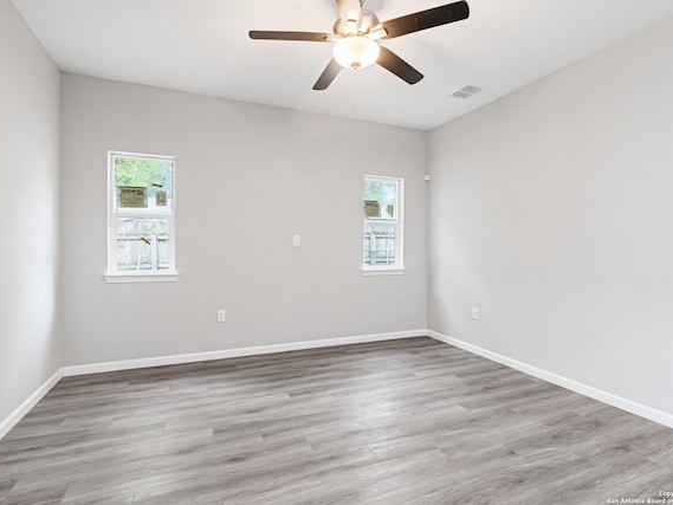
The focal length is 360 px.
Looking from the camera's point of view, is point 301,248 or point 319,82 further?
point 301,248

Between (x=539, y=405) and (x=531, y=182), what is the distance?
1.94 meters

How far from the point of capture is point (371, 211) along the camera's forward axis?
14.9ft

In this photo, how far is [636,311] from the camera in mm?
2603

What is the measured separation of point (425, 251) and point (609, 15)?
9.56ft

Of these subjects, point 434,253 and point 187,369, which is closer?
point 187,369

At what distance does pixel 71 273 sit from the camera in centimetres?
319

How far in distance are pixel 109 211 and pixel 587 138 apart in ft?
13.8

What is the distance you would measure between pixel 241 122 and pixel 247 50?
1.05m

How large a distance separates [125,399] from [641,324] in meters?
3.84

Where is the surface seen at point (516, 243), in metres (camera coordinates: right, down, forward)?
(1.76, -0.09, 3.54)

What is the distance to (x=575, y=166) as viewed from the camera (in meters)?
2.98

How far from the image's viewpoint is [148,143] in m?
3.42

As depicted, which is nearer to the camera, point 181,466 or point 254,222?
point 181,466

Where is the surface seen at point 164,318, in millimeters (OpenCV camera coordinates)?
(-1694, 653, 3500)

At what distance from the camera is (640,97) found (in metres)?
2.58

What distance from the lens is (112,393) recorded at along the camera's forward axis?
2.83 metres

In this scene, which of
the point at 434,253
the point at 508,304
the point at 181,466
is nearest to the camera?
the point at 181,466

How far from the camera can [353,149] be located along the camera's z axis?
14.2 feet

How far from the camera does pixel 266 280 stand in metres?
3.91

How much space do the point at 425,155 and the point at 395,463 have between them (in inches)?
150

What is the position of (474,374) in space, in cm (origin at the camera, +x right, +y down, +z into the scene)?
(129, 113, 336)

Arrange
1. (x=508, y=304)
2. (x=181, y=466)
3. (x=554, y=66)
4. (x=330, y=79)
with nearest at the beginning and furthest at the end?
(x=181, y=466), (x=330, y=79), (x=554, y=66), (x=508, y=304)
